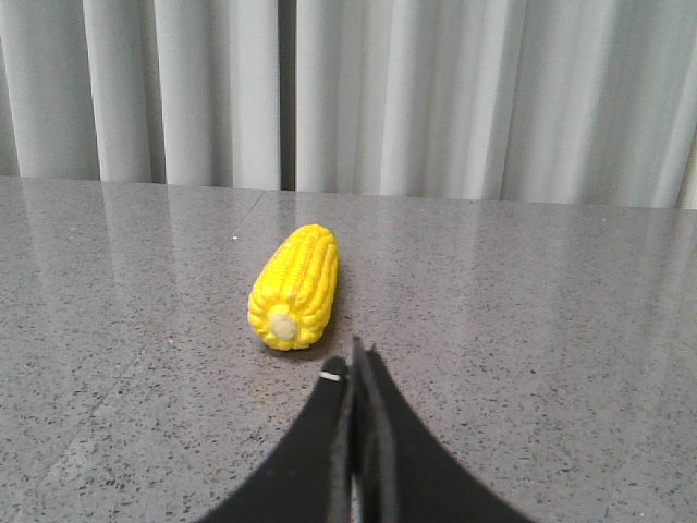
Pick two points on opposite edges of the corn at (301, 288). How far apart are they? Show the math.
Actual size ~ 4.9 cm
Endpoints: (262, 271), (333, 303)
Apparent size = sqrt((333 - 262)**2 + (303 - 271)**2) = 78 px
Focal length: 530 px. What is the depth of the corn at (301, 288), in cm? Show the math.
Distance from the camera = focal length * actual size / apparent size = 530 * 4.9 / 78 = 33.3 cm
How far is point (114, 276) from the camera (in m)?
0.43
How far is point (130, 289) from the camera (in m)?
0.41
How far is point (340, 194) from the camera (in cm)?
70.7
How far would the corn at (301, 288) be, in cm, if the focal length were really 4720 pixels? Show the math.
Distance from the camera = focal length * actual size / apparent size = 4720 * 4.9 / 78 = 296.5 cm
